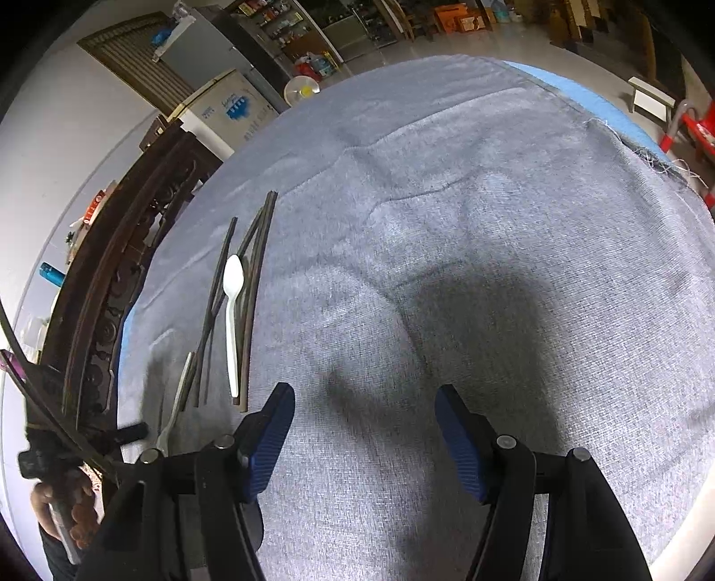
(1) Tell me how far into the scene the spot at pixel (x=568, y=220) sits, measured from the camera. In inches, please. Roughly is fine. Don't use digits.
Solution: Five inches.
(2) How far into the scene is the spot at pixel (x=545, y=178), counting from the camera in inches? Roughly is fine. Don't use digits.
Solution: Six inches.
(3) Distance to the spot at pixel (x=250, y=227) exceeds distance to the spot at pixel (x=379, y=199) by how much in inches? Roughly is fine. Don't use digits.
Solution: Three inches.
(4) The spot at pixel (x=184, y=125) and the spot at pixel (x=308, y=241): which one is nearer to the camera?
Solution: The spot at pixel (x=308, y=241).
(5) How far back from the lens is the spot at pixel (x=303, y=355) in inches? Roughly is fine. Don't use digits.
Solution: Seven inches.
